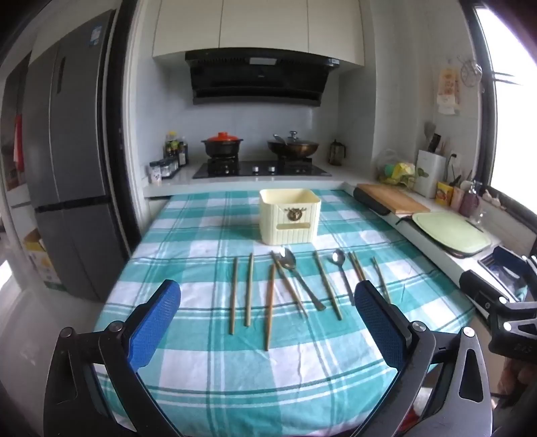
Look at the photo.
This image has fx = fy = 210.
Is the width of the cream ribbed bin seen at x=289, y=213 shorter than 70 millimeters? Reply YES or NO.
NO

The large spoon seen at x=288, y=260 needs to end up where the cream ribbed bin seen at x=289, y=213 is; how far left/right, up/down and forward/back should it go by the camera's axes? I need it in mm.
right by 8 millimeters, then up by 117 millimeters, then forward by 44 millimeters

